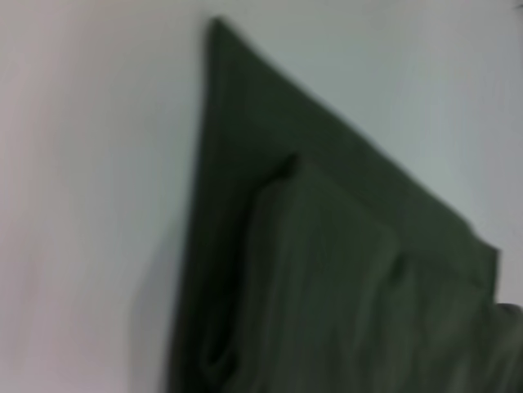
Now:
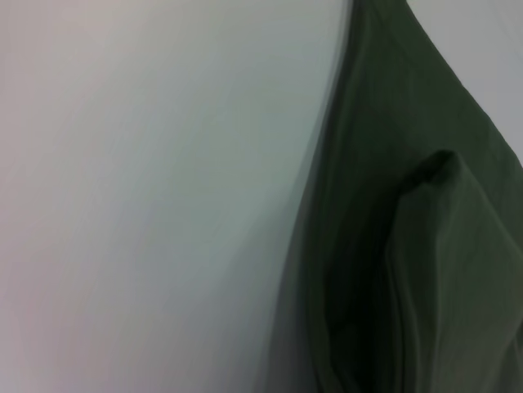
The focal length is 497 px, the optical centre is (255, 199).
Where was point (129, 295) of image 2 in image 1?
[68, 286]
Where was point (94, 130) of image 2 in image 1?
[27, 178]
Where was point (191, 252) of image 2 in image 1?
[109, 251]
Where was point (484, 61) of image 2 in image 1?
[335, 71]
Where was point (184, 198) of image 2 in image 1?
[99, 214]
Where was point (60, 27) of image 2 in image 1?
out of view
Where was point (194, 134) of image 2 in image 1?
[101, 168]
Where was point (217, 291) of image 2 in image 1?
[133, 276]
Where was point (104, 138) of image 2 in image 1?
[35, 182]
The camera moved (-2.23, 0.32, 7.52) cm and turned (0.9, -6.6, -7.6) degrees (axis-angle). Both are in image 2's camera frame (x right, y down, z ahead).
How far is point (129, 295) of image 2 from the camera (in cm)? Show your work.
In image 1: (68, 286)
Lens distortion: small
Corrected for the turn = (68, 286) rotated by (-0.9, 6.6, 7.6) degrees = (121, 270)
Parallax in y = 270 - 295 = -25 px
Pixels from centre = 270 - 199 = 71 px
Depth = (focal length · move down - pixels from centre · move ahead) / parallax = (497 · 0.32 - 71 · 7.52) / (-25) = (159.04 - 533.92) / (-25) = -374.88 / (-25) = 15.0 cm
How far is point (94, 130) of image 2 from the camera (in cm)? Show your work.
In image 1: (27, 178)
Lens distortion: small
Corrected for the turn = (27, 178) rotated by (-0.9, 6.6, 7.6) degrees = (97, 162)
Parallax in y = 162 - 130 = 32 px
Pixels from centre = 162 - 199 = -37 px
Depth = (focal length · move down - pixels from centre · move ahead) / parallax = (497 · 0.32 - (-37) · 7.52) / 32 = (159.04 - (-278.24)) / 32 = 437.28 / 32 = 13.7 cm
